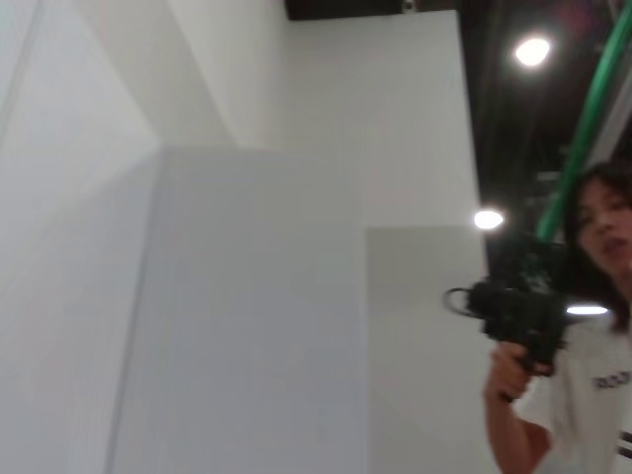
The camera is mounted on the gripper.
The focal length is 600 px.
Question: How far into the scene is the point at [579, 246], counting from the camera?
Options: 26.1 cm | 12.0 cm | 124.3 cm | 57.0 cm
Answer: 124.3 cm

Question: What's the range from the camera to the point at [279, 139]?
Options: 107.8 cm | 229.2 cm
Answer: 229.2 cm

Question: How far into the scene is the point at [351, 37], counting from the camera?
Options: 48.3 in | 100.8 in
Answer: 100.8 in

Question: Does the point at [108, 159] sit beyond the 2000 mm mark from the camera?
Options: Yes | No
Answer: No

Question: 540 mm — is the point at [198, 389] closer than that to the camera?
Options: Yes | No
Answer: No

